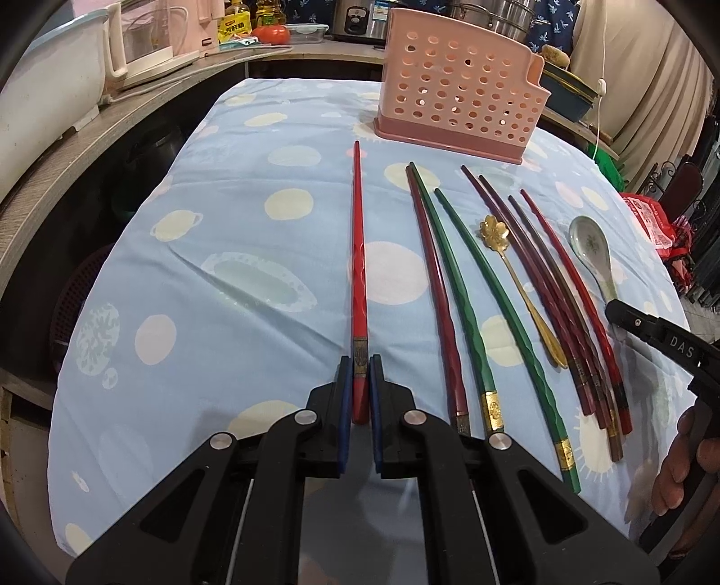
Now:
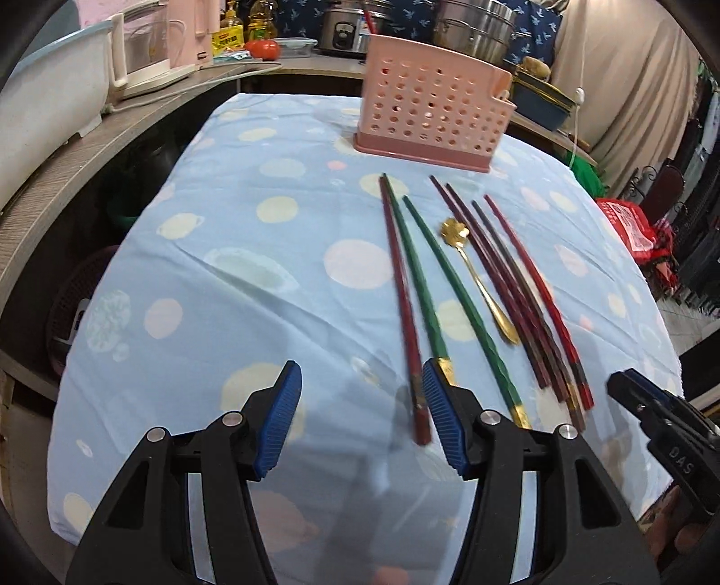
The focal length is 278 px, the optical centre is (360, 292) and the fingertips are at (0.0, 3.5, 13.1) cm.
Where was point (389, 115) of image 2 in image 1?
[415, 98]
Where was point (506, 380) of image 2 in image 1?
[554, 410]
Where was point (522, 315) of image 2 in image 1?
[568, 331]
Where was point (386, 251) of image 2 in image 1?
[419, 255]
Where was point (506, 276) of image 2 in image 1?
[550, 284]
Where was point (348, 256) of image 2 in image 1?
[375, 263]
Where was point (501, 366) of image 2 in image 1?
[548, 395]
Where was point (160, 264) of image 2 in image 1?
[153, 272]
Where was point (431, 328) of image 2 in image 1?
[476, 352]
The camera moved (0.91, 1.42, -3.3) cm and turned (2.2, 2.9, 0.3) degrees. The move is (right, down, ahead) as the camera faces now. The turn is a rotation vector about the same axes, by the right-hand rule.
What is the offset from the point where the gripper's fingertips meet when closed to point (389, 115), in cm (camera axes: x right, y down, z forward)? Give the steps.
Same point in image 1: (415, 98)
Lens distortion: too large to triangulate
Depth ≈ 26.2 cm
Right of the camera ≈ 3.2 cm
Down from the camera ≈ -19.6 cm
Offset = (right, down, depth) − fingertips = (3.2, -19.6, 26.2) − (0.0, 3.5, 13.1) = (3.2, -23.1, 13.1) cm
Between the fingers? no
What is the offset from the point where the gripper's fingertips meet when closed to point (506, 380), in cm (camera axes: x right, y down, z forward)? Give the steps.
Same point in image 1: (554, 410)
Lens distortion: too large to triangulate
Depth ≈ 15.0 cm
Right of the camera ≈ 9.2 cm
Down from the camera ≈ 5.5 cm
Offset = (right, down, depth) − fingertips = (9.2, 5.5, 15.0) − (0.0, 3.5, 13.1) = (9.2, 2.0, 1.9) cm
Between the fingers? no
